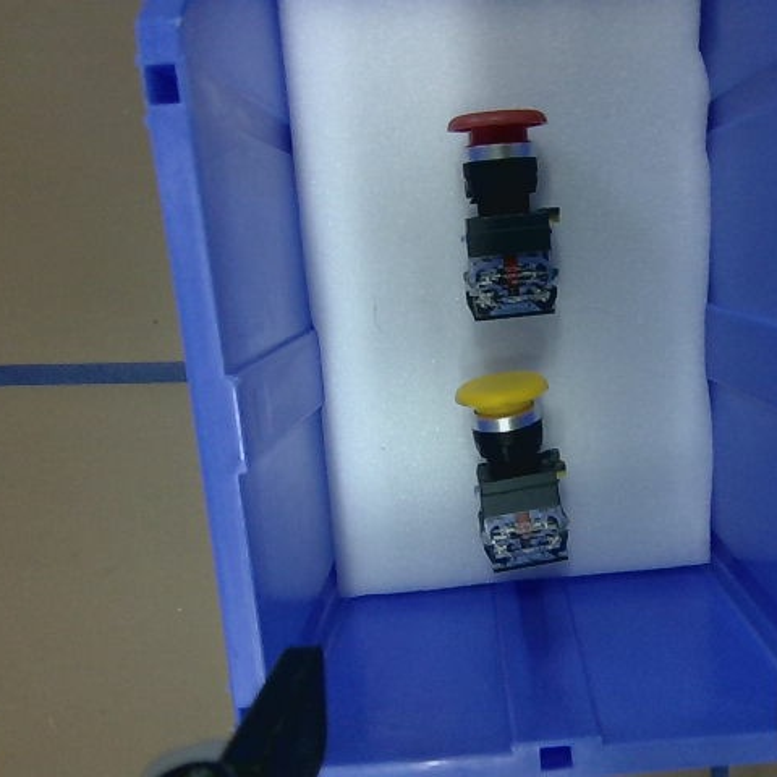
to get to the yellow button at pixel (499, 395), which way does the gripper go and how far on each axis 0.6 inches left, 1.6 inches up, 5.6 inches forward
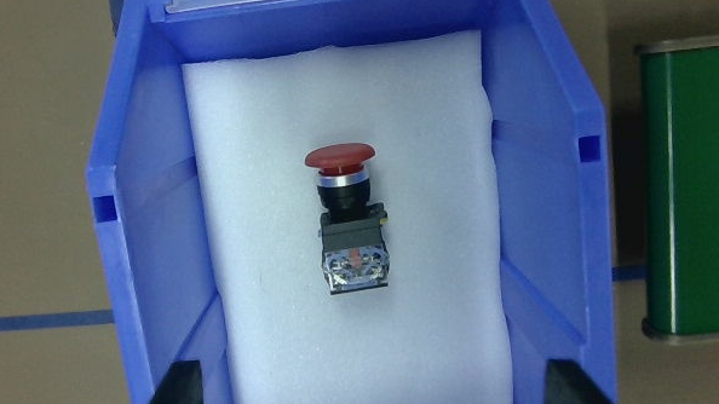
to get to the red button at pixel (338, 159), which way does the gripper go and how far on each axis 0.5 inches left, 1.9 inches up, 5.4 inches forward
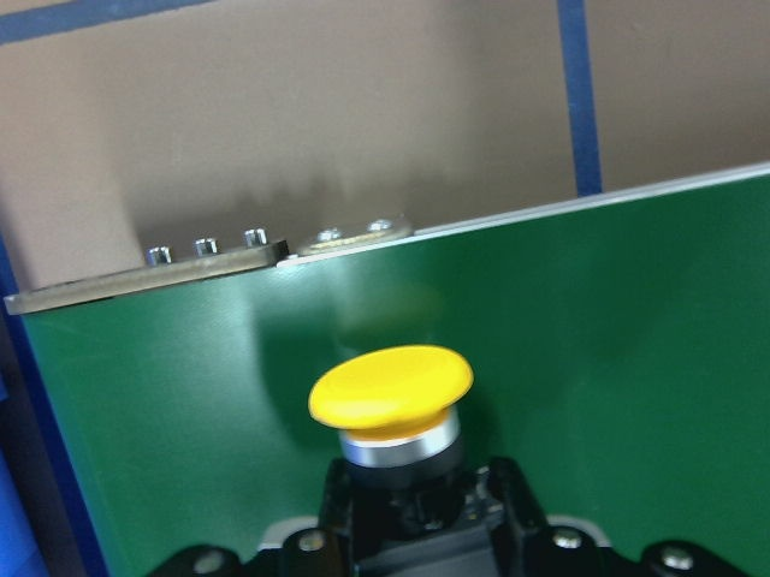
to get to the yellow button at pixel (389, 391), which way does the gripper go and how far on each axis 0.5 inches left, 1.4 inches up, 0.8 inches back
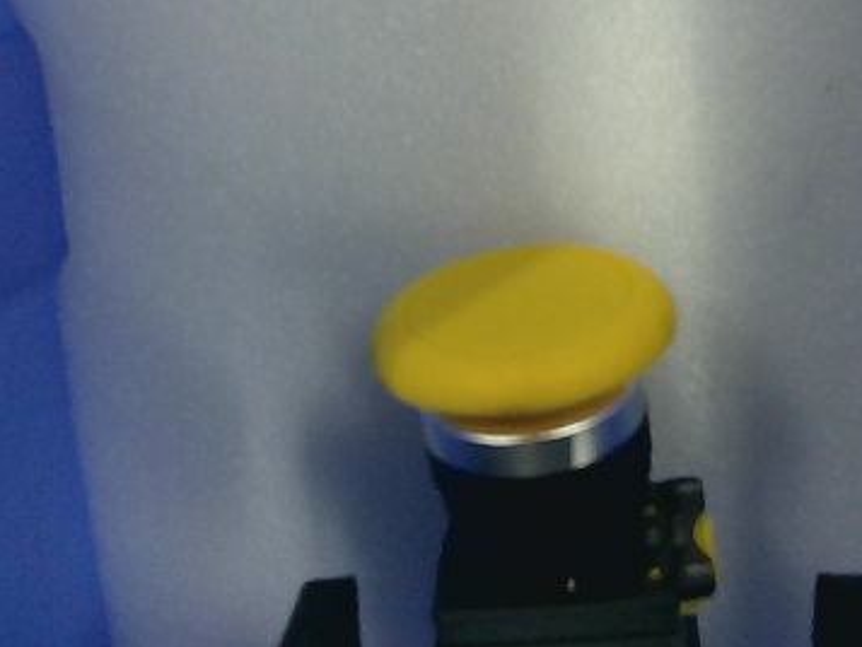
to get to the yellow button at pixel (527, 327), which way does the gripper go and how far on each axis 0.3 inches left, 1.8 inches up, 0.0 inches back
